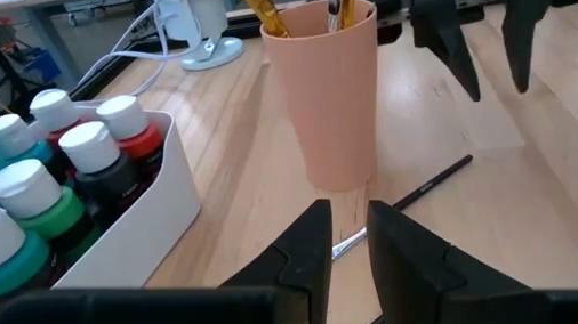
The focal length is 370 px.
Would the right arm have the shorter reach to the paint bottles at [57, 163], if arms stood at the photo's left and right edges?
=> no
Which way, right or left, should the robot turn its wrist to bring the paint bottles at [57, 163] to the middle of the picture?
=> left
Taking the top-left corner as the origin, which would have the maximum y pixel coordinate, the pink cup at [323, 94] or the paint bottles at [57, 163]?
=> the paint bottles
